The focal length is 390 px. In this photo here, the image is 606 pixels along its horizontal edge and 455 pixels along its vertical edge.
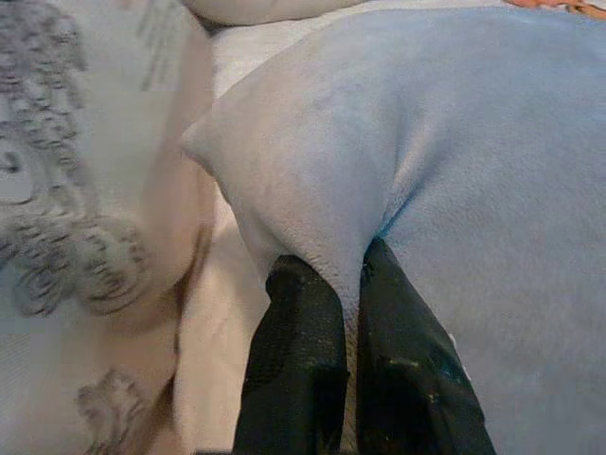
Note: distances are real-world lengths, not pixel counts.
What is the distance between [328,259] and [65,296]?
7.84 inches

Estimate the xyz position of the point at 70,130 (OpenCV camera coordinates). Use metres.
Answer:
(-0.179, -0.076, 0.292)

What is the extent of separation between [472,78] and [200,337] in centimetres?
28.6

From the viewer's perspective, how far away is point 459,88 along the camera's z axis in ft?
0.380

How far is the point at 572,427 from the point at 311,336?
66 millimetres

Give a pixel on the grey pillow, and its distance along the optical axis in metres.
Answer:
(454,190), 0.102 metres

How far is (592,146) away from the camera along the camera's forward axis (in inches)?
4.16

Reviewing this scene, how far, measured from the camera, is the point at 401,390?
6.0cm

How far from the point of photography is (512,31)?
0.136m

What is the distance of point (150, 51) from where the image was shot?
51.7 cm

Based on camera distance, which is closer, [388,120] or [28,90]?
[388,120]

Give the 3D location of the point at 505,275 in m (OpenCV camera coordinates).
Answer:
(0.049, 0.011, 0.095)

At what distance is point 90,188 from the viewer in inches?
11.06

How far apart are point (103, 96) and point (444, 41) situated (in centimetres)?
33.2

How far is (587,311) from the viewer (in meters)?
0.090

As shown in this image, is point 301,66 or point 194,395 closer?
point 301,66

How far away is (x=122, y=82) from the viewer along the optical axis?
1.326 feet

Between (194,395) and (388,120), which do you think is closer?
(388,120)
